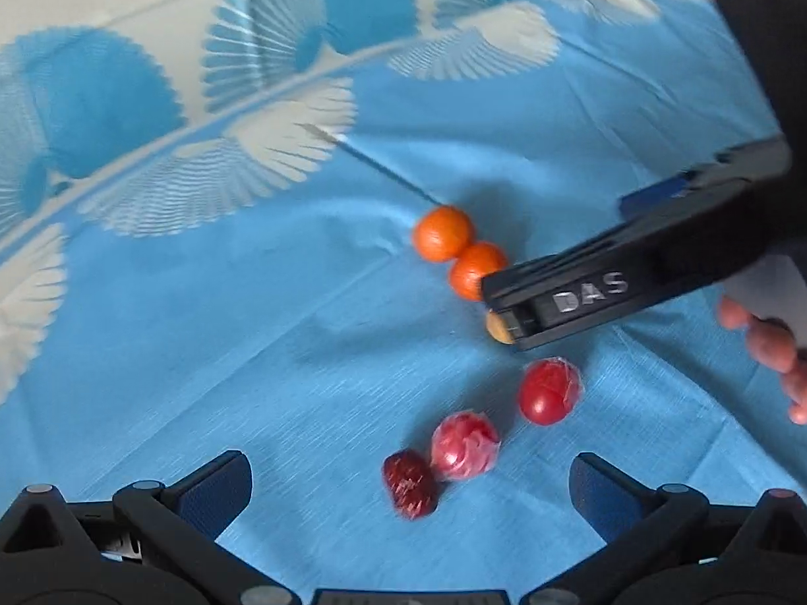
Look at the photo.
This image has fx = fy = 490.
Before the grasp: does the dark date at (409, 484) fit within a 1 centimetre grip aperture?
No
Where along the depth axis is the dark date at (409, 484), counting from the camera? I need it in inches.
I'd say 8.2 inches.
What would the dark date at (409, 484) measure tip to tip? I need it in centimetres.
3.1 centimetres, roughly.
